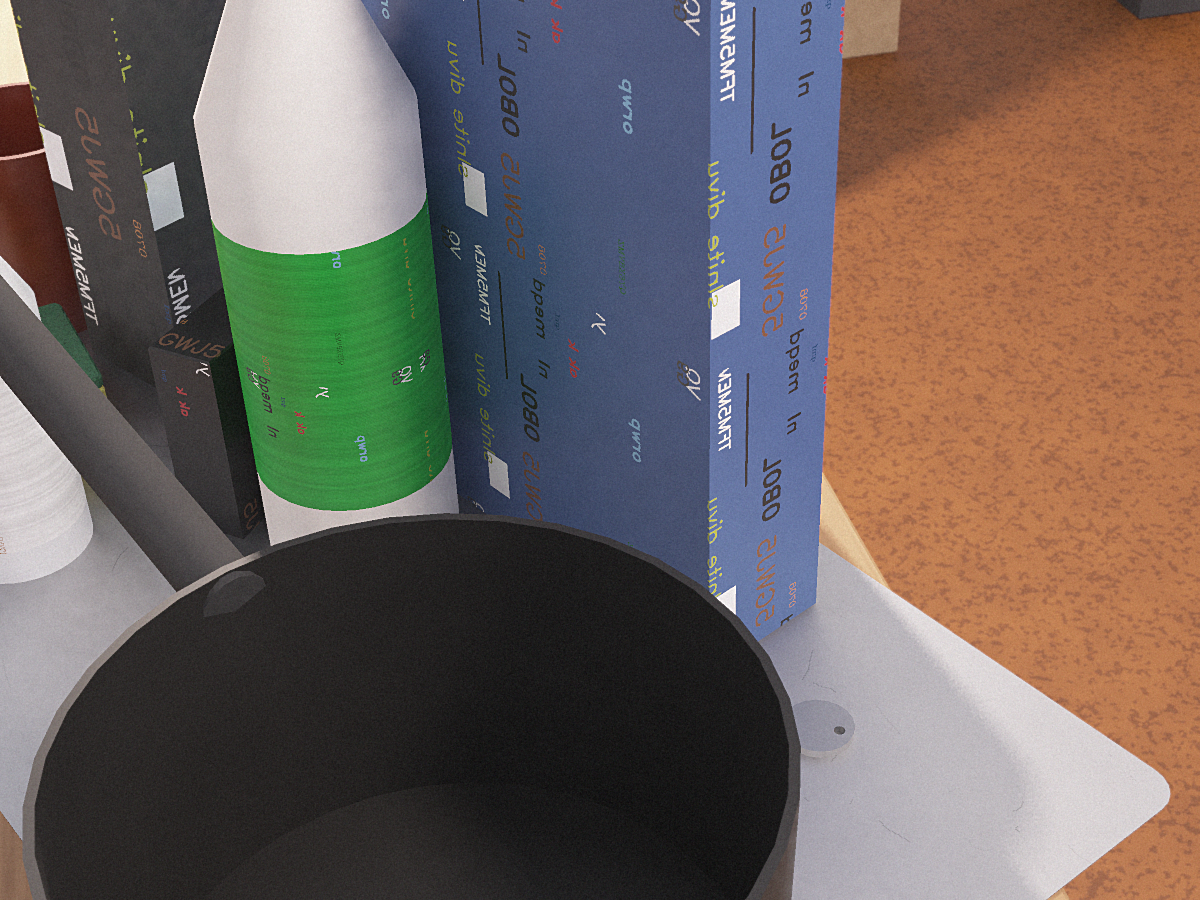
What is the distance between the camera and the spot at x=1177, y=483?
2.007 meters
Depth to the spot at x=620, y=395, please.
0.627 meters
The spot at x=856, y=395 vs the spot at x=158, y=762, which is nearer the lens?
the spot at x=158, y=762
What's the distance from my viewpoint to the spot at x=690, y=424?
0.602 meters
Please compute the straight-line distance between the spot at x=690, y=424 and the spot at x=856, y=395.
1.586 meters
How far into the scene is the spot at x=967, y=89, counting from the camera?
2.815 meters
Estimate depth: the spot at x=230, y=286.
0.641 meters
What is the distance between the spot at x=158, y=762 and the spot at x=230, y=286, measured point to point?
0.180 meters
